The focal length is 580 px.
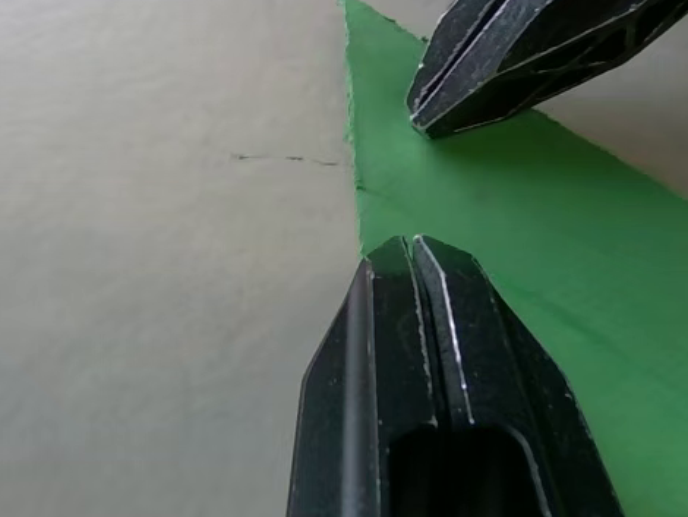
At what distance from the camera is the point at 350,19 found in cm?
12.3

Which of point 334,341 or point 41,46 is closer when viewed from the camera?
point 334,341

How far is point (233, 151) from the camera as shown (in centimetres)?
10.8

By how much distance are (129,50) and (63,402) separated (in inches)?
2.76

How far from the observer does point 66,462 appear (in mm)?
84

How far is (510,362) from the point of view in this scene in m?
0.06

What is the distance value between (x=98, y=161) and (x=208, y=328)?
0.04m

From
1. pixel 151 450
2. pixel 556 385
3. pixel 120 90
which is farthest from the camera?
pixel 120 90

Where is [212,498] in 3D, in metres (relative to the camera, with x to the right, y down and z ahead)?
(-0.018, 0.033, 0.083)

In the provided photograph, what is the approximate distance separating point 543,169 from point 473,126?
0.02m

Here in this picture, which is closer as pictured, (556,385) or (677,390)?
(556,385)

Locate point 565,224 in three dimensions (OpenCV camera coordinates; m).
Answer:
(0.041, -0.006, 0.105)

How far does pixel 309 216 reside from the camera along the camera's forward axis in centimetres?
10.3

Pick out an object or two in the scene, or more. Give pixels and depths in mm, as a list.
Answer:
- paper [599,311]: 98 mm

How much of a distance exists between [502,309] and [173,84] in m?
0.08

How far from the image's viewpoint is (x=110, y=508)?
0.08 meters

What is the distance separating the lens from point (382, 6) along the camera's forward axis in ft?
0.41

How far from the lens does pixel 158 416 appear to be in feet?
0.28
